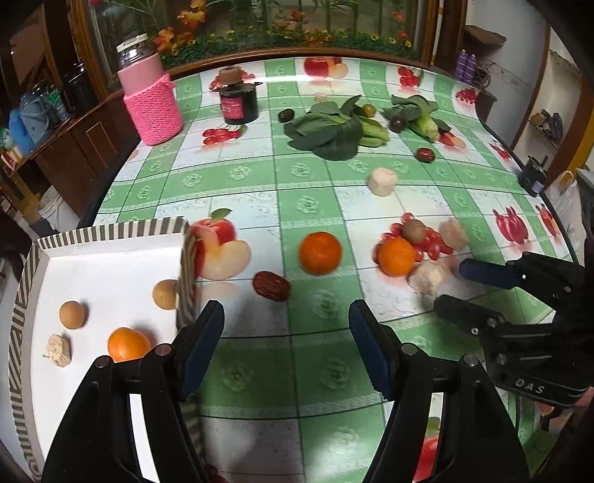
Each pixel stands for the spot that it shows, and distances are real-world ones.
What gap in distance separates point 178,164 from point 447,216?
33.1cm

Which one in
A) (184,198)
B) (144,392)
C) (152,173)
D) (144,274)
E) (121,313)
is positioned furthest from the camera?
(152,173)

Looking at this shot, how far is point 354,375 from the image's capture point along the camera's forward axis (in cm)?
13.4

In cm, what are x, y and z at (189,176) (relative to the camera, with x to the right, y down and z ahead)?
(-11.4, -8.0, 24.7)

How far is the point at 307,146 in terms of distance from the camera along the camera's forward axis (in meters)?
0.26

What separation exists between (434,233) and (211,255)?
21.2cm

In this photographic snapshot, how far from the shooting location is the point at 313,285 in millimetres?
172

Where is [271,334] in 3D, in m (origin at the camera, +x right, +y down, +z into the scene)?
(-0.011, 0.064, 0.153)

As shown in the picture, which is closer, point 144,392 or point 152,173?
point 144,392

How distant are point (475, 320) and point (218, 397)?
6.86 inches

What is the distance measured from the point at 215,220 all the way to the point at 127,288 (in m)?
0.11

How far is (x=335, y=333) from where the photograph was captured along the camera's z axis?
0.15 m

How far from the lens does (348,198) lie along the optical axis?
0.718 feet

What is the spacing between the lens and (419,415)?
4.2 cm

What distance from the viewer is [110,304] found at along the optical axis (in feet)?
0.50

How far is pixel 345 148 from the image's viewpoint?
0.827 ft

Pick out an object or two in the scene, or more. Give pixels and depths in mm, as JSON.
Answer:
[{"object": "date", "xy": [271, 285], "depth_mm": 158}]

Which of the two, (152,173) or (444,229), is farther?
(152,173)
